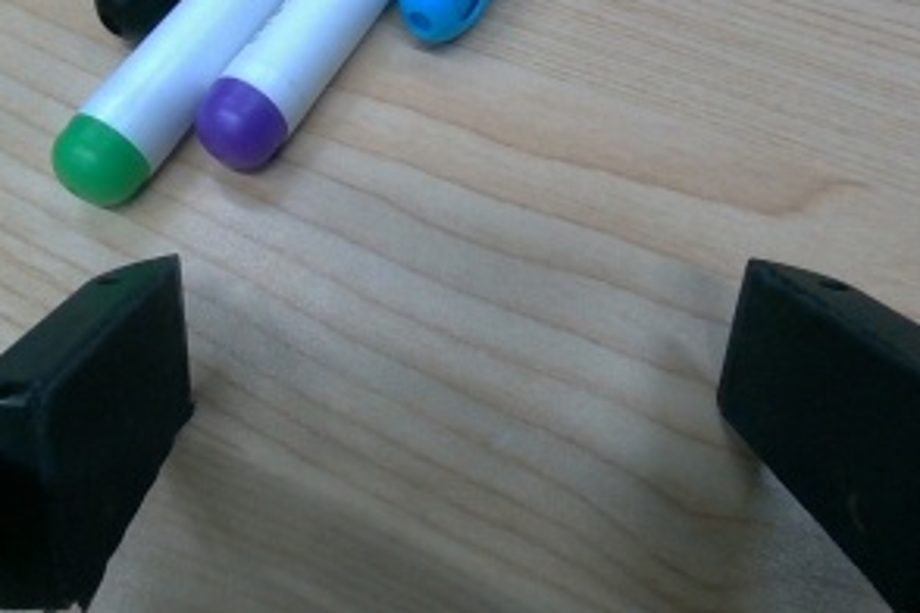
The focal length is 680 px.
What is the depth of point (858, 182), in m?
0.120
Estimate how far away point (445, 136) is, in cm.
12.6
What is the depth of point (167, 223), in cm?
11.8
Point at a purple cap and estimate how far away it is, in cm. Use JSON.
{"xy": [242, 132], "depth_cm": 11.2}
